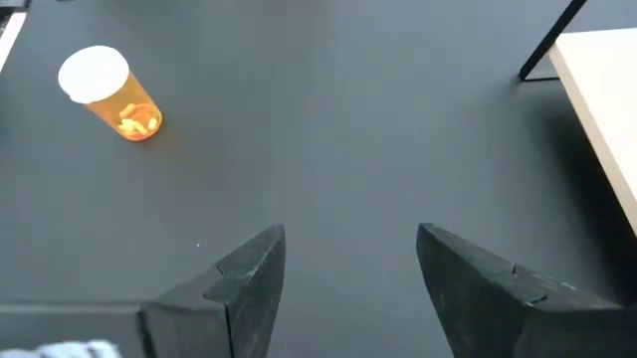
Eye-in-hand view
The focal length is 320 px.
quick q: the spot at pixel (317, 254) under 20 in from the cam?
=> yes
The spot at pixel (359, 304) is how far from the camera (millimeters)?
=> around 218 mm
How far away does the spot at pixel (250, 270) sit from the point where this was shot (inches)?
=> around 2.8 in
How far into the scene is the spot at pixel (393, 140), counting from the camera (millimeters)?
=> around 271 mm
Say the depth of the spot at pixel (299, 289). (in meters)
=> around 0.224 m
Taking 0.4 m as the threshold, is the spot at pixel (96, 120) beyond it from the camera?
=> no
